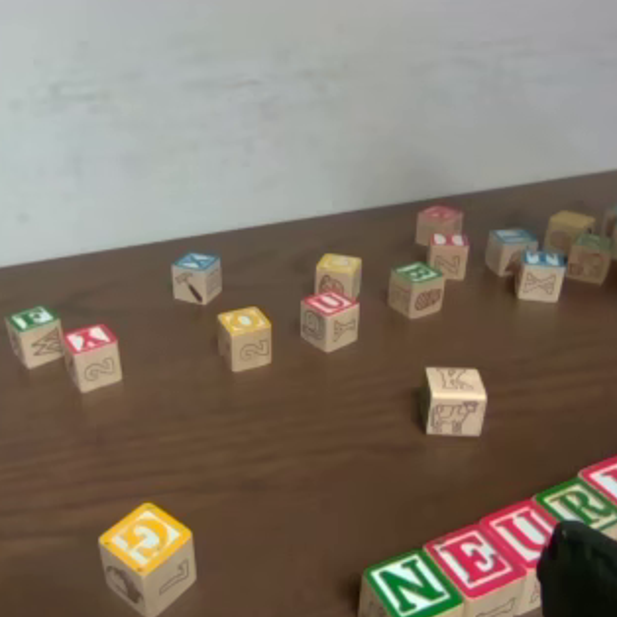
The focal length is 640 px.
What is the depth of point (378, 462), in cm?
35.1
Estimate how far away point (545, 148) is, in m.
0.719
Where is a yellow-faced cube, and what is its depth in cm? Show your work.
Location: (146, 545)
Opposite edges: (115, 525), (182, 592)
Apparent span = √((182 − 115)² + (592 − 525)²) = 95 px
Actual span ≈ 4.1 cm
Distance = focal length × actual span / apparent span = 640 × 4.1 / 95 = 27.6 cm
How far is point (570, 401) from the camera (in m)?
0.388
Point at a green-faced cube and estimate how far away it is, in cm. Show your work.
Location: (32, 325)
Opposite edges: (27, 309), (45, 361)
Apparent span = √((45 − 27)² + (361 − 309)²) = 55 px
Actual span ≈ 3.9 cm
Distance = focal length × actual span / apparent span = 640 × 3.9 / 55 = 45.4 cm
